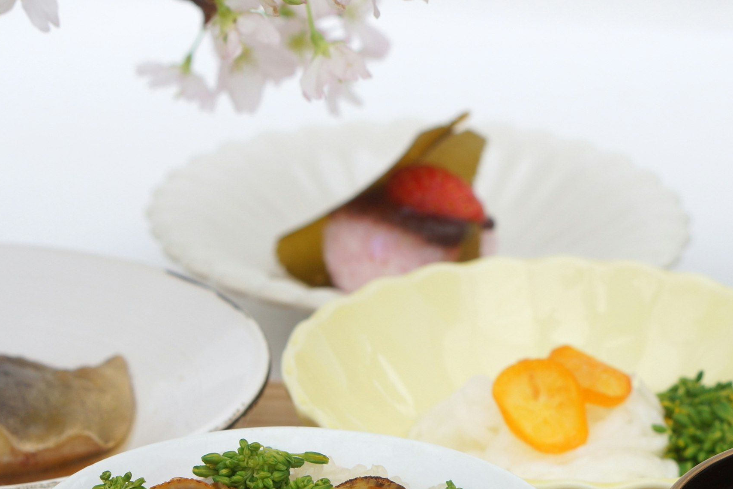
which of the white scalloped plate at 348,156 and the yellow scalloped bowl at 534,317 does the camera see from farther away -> The white scalloped plate.
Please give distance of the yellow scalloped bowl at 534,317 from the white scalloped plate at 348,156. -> My estimate is 16.9cm.
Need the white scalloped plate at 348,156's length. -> Around 16.8cm long.
